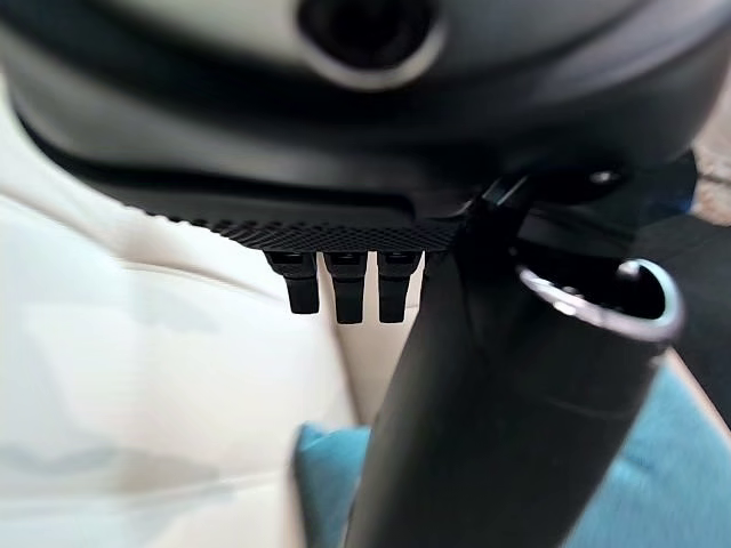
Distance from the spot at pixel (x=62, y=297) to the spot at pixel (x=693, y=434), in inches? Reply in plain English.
The vector from the spot at pixel (x=693, y=434) to the spot at pixel (x=62, y=297) has a length of 17.4 inches.
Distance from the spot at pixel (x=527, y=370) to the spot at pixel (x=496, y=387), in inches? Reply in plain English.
The vector from the spot at pixel (x=496, y=387) to the spot at pixel (x=527, y=370) has a length of 0.3 inches.
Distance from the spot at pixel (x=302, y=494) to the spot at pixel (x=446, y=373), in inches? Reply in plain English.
The vector from the spot at pixel (x=446, y=373) to the spot at pixel (x=302, y=494) has a length of 11.0 inches.
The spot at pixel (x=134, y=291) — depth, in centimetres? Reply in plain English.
The z-distance from the camera to the spot at pixel (x=134, y=291) is 24.6 centimetres.
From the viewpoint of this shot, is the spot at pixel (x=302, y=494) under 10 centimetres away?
No
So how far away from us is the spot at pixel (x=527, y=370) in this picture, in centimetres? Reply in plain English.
From the viewpoint of this photo, the spot at pixel (x=527, y=370) is 6.4 centimetres away.
